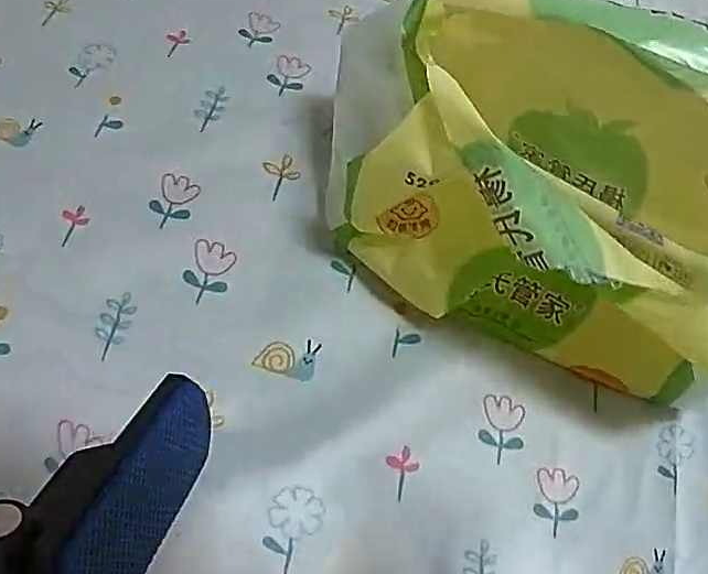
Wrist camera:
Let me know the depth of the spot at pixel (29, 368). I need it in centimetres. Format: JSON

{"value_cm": 19.6}

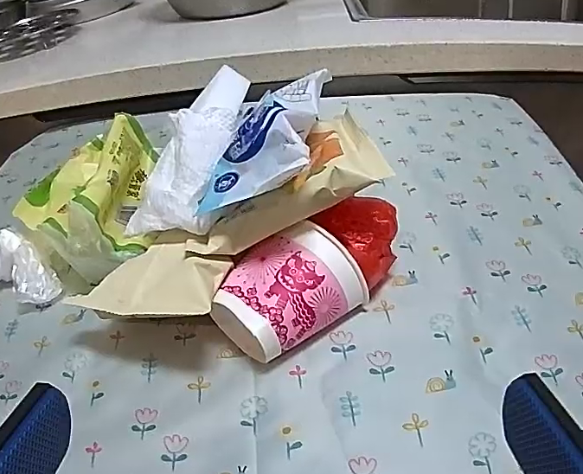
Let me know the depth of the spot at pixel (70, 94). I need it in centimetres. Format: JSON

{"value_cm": 66.6}

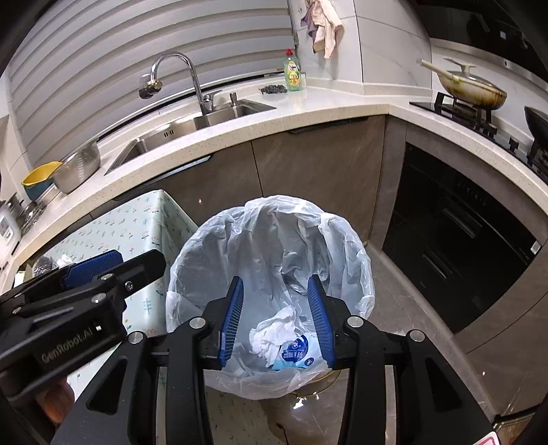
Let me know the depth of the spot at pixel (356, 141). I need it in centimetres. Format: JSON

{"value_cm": 64.0}

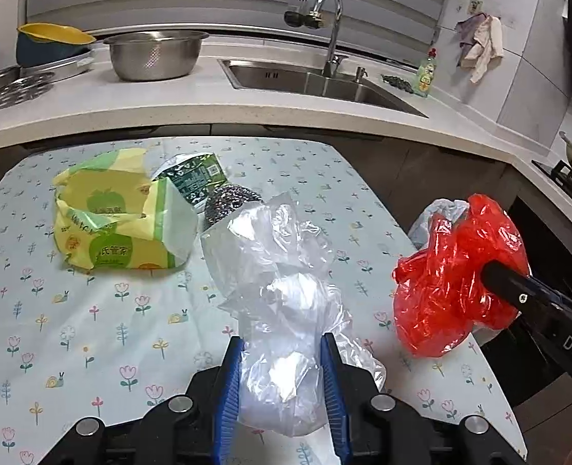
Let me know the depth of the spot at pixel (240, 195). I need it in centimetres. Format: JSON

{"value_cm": 37.7}

